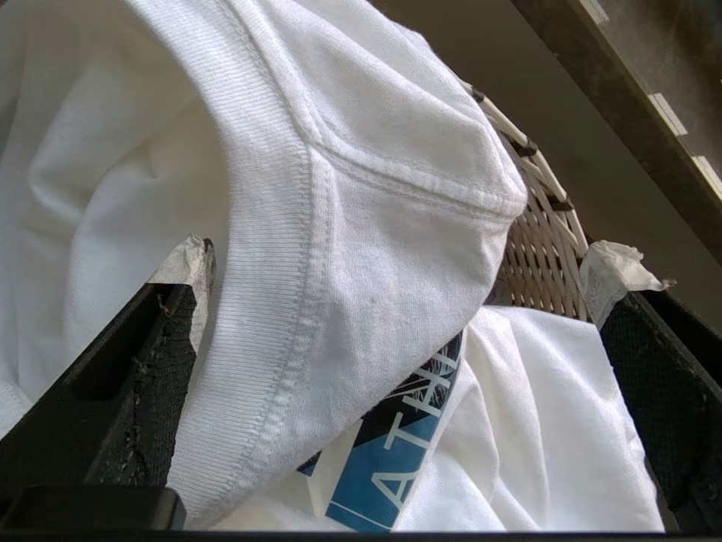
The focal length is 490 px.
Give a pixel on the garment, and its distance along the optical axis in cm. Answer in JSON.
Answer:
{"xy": [344, 226], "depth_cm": 11.5}

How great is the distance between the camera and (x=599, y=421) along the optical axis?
0.776 ft

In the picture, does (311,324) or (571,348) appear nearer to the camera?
(311,324)

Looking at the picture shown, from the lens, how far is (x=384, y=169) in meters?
0.117

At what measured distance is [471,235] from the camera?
130 millimetres

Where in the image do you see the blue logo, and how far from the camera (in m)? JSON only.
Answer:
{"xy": [389, 460], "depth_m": 0.160}

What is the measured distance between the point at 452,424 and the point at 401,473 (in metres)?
0.037

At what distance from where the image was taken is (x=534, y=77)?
0.412 meters

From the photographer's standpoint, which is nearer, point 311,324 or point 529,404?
point 311,324

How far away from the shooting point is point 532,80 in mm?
420

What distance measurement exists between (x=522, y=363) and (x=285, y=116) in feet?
0.531

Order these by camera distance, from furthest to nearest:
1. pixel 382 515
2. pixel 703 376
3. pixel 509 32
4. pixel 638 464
1. pixel 509 32
2. pixel 638 464
3. pixel 382 515
4. pixel 703 376

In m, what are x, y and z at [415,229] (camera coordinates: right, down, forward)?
(0.014, -0.010, 0.123)

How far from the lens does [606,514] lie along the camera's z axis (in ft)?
0.722

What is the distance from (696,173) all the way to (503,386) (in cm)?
33.3

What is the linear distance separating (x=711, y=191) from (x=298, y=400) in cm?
45.6

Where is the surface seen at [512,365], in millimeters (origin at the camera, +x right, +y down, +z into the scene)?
(66, 41, 212)

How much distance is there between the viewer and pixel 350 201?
0.115 m

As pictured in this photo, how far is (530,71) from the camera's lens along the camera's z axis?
0.408m
